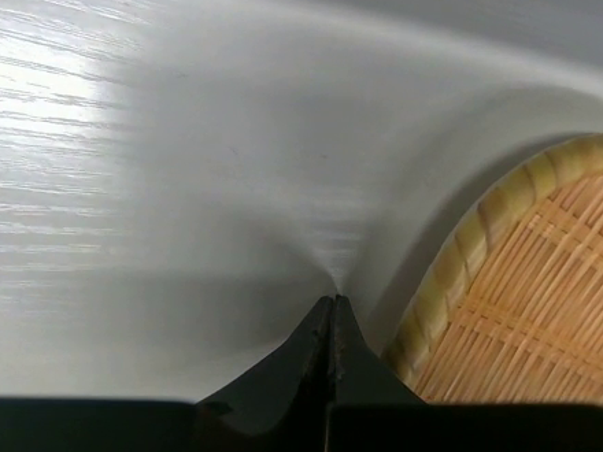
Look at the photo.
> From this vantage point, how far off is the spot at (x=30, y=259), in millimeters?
130 mm
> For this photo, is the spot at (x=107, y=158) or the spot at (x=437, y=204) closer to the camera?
the spot at (x=107, y=158)
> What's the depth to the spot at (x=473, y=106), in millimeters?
148 mm
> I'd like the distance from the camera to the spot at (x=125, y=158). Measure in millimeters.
131 mm
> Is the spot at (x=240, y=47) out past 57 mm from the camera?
yes
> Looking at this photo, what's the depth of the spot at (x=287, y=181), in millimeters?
140 mm
